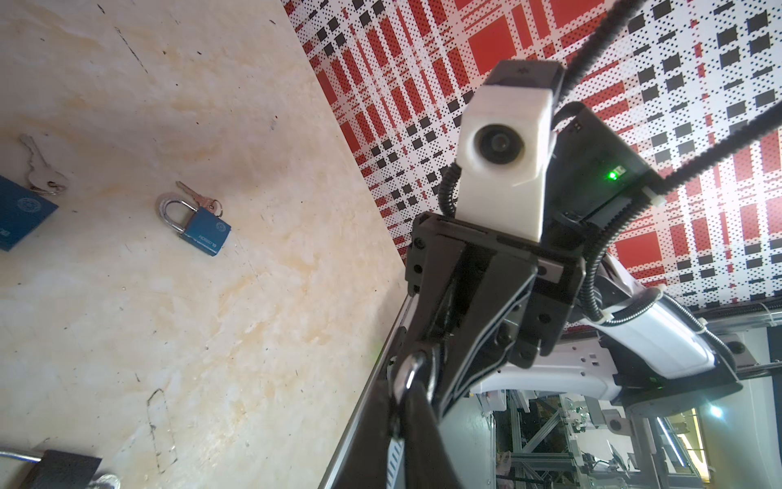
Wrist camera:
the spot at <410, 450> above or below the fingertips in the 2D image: below
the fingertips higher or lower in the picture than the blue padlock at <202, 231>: lower
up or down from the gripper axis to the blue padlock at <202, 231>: down
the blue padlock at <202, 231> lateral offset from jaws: 19 cm left
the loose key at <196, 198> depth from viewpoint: 29 cm
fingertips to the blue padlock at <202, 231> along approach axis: 19 cm
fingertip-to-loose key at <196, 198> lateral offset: 21 cm left
